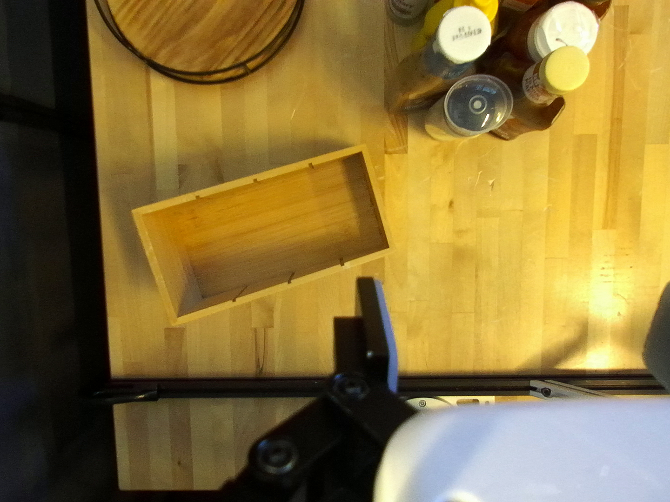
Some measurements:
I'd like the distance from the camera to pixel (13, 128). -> around 0.667 metres
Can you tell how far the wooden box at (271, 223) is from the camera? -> around 0.598 metres
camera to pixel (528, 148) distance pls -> around 0.601 metres
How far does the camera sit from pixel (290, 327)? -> around 0.621 metres
